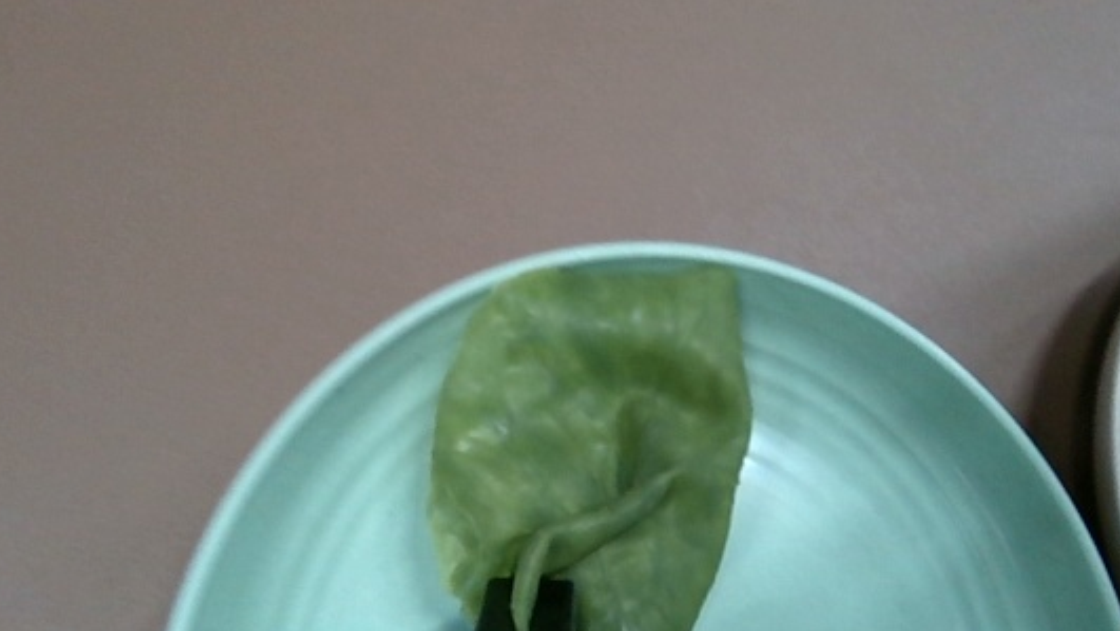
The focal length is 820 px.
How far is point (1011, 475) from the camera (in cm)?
18.5
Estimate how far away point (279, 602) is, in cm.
16.6
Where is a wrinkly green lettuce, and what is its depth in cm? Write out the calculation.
Location: (595, 408)
Edges: (435, 428), (733, 495)
Span in pixels = √((733 − 435)² + (495 − 428)²) = 305 px
True span ≈ 6.5 cm
Distance = focal length × true span ÷ span in pixels = 820 × 6.5 ÷ 305 = 17.5 cm
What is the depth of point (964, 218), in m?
0.23
